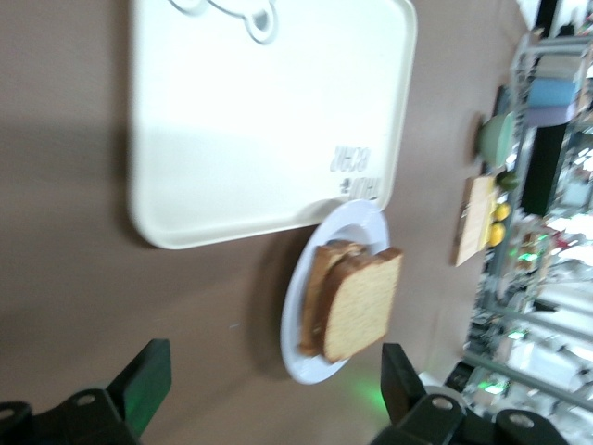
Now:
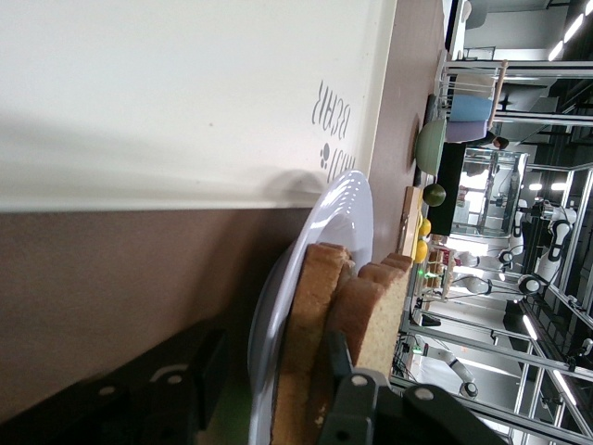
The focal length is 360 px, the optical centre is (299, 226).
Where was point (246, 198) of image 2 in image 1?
[286, 222]
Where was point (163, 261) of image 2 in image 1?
[245, 254]
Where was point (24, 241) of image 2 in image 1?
[203, 249]
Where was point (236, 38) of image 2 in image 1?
[276, 154]
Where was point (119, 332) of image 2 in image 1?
[230, 280]
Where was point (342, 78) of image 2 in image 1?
[357, 135]
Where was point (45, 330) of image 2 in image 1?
[208, 276]
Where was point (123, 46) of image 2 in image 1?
[230, 182]
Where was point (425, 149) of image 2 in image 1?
[487, 143]
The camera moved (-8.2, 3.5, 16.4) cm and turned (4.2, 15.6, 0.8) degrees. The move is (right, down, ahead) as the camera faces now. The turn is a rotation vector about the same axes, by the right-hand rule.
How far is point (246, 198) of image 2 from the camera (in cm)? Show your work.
In image 1: (286, 222)
Lens distortion: small
Without the rotation = (286, 222) rotated by (-4.2, -15.6, -0.8) degrees = (184, 250)
Parallax in x = 184 - 246 = -62 px
Pixels from centre = 184 - 299 = -115 px
Depth = (focal length × move right - pixels from centre × move ahead) / parallax = (360 × (-8.2) - (-115) × 16.4) / (-62) = (-2952 - (-1886)) / (-62) = -1066 / (-62) = 17.2 cm
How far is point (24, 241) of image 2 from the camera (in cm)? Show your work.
In image 1: (203, 249)
Lens distortion: small
Without the rotation = (203, 249) rotated by (-4.2, -15.6, -0.8) degrees = (86, 283)
Parallax in x = 86 - 24 = 62 px
Pixels from centre = 86 - 299 = -213 px
Depth = (focal length × move right - pixels from centre × move ahead) / parallax = (360 × (-8.2) - (-213) × 16.4) / 62 = (-2952 - (-3493.2)) / 62 = 541.2 / 62 = 8.7 cm
